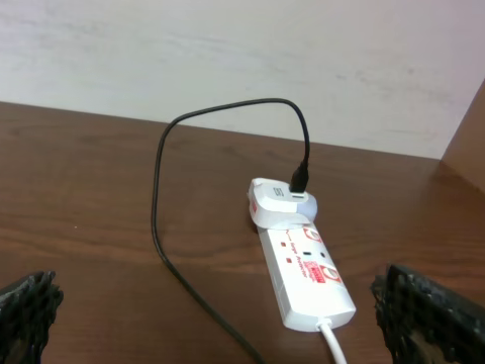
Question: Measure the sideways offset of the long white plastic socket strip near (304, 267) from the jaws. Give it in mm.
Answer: Maybe 86 millimetres right.

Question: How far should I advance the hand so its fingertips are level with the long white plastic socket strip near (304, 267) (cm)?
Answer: 17.0 centimetres in the pointing direction.

